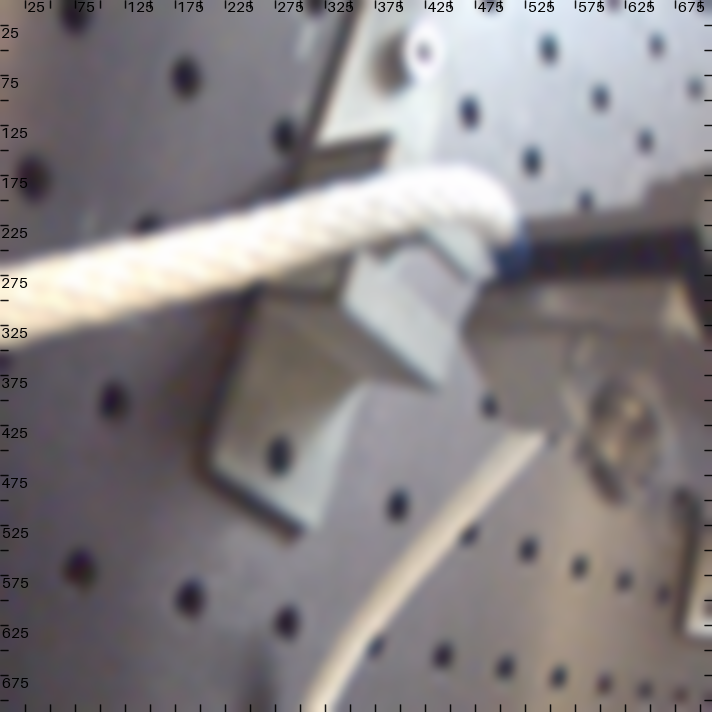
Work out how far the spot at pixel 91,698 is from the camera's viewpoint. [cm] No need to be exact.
approximately 16 cm

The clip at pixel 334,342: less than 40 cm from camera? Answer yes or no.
yes

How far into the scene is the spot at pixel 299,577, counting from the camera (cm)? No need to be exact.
approximately 19 cm

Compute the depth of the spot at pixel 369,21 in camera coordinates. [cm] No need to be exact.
approximately 19 cm

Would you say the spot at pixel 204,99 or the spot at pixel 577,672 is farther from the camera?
the spot at pixel 577,672

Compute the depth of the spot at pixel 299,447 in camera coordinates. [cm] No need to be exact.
approximately 19 cm

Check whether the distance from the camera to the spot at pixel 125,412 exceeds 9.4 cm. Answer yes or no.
yes

